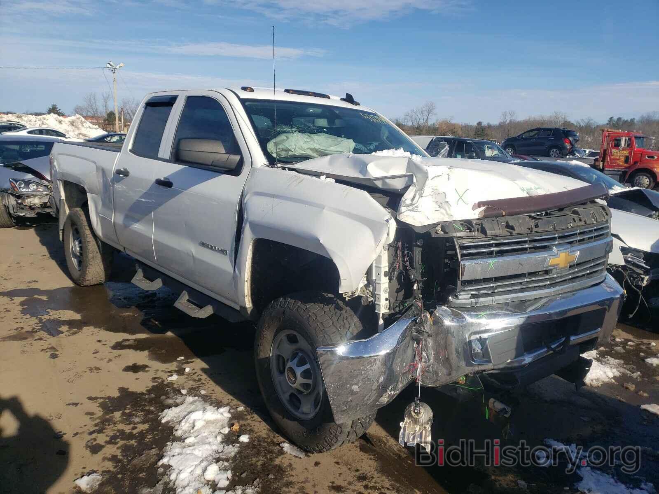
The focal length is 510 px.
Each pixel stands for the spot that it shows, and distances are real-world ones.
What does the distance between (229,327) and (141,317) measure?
3.27ft

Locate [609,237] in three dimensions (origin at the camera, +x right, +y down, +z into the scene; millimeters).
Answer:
(1853, -64, 3381)

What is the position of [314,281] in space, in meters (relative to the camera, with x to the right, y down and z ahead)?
(-0.10, 0.23, 3.35)

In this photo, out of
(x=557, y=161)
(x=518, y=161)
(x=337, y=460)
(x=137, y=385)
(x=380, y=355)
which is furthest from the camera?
(x=518, y=161)

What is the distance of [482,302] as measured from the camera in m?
2.71

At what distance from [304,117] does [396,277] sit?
1.84 meters

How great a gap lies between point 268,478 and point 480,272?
1611 mm

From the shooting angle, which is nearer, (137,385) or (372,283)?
(372,283)

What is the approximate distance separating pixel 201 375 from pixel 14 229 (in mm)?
7835

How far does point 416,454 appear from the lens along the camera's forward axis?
311cm

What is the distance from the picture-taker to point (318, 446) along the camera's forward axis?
293cm

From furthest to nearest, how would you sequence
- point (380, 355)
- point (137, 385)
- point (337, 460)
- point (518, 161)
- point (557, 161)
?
point (518, 161)
point (557, 161)
point (137, 385)
point (337, 460)
point (380, 355)

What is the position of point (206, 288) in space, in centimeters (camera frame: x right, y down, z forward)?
(-93, 31, 386)

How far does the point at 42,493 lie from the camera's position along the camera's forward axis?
2.67 metres

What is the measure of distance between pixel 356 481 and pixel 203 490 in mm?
827

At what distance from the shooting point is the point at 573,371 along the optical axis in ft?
11.5

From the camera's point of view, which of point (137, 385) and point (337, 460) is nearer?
point (337, 460)

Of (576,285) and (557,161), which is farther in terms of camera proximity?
(557,161)

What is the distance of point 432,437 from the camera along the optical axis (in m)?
3.31

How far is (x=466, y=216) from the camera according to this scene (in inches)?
103

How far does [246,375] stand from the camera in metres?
4.08

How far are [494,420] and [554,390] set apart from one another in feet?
4.53

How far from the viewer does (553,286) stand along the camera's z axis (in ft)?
9.79
